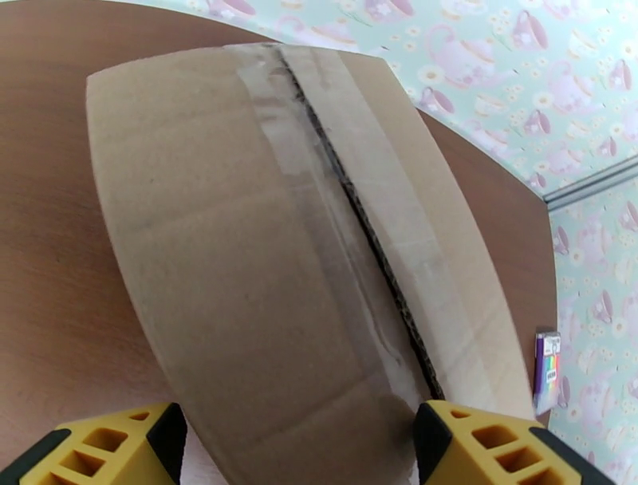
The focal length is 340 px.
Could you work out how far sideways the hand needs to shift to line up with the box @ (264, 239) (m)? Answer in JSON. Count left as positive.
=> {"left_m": 0.013}
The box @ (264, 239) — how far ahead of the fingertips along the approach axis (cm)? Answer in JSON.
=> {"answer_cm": 2.6}
